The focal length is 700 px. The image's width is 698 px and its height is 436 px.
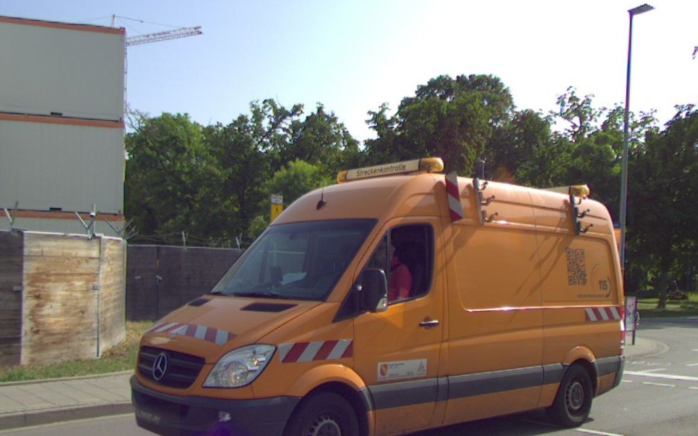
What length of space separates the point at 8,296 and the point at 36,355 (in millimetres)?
1036

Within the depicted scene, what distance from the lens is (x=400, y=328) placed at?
5.89m

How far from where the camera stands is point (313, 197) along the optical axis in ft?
23.5

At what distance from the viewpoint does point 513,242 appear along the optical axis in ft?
23.3

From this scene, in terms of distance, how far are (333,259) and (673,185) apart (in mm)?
39762

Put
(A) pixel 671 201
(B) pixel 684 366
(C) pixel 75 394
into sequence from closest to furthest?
(C) pixel 75 394 < (B) pixel 684 366 < (A) pixel 671 201

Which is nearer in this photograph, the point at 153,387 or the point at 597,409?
the point at 153,387

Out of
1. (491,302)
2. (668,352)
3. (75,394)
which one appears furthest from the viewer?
(668,352)

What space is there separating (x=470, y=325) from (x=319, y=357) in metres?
1.83

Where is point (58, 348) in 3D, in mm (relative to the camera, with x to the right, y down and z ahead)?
(-4715, 2026, 10905)

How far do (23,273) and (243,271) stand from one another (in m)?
5.30

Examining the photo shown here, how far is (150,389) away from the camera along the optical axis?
585cm

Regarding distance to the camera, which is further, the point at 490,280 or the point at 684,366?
the point at 684,366

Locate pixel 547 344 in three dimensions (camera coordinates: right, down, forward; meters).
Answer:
(2.04, 1.27, 7.30)

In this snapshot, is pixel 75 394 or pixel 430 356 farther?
pixel 75 394

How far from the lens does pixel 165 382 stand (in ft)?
18.4

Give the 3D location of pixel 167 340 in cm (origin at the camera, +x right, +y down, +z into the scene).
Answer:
(-154, 100, 575)

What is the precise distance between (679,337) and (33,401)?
1954 cm

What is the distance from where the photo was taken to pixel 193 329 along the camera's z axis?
5.80m

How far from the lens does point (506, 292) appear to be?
6.91 meters

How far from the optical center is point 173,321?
612cm

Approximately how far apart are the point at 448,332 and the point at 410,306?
0.54 metres

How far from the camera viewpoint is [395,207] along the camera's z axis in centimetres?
614
